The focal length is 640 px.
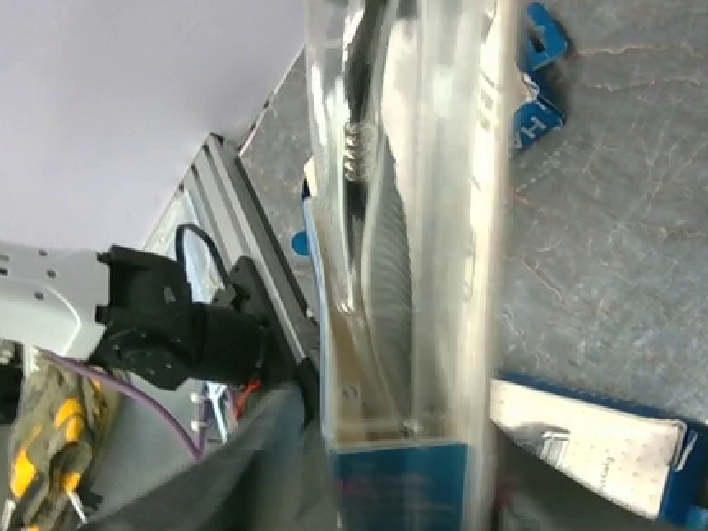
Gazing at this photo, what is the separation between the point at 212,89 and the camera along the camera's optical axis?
735 mm

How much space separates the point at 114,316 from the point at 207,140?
0.372m

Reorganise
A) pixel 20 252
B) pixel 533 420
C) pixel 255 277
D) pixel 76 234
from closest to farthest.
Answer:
pixel 533 420, pixel 20 252, pixel 255 277, pixel 76 234

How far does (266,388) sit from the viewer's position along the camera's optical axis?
520mm

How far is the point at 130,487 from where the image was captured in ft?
2.229

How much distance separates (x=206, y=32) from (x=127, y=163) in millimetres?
177

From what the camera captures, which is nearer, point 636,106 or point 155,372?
point 636,106

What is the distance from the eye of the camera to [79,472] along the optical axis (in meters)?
0.724

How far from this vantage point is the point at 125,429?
0.722 meters

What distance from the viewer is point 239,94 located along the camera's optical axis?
74.7 centimetres

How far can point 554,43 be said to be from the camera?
0.383 meters

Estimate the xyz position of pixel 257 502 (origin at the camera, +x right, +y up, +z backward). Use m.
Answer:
(-0.014, -0.034, -0.091)

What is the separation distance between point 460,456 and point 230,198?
616 millimetres

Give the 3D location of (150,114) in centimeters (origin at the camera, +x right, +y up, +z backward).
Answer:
(-22.4, 16.5, -72.9)

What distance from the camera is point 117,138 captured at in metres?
0.733

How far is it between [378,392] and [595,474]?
0.698 ft

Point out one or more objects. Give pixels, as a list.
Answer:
- pack [408, 249]

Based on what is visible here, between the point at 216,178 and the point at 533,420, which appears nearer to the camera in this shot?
the point at 533,420
